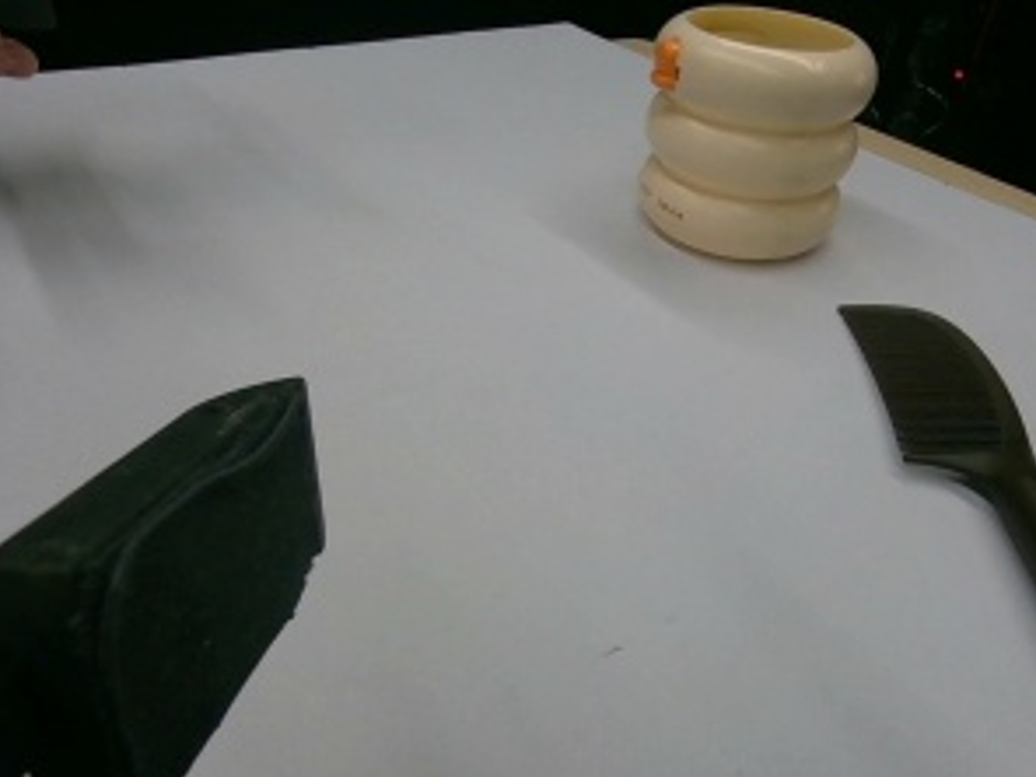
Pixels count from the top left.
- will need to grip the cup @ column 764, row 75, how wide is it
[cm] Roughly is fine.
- Roughly 9 cm.
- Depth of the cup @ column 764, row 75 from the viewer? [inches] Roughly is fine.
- The cup @ column 764, row 75 sits about 12 in away.
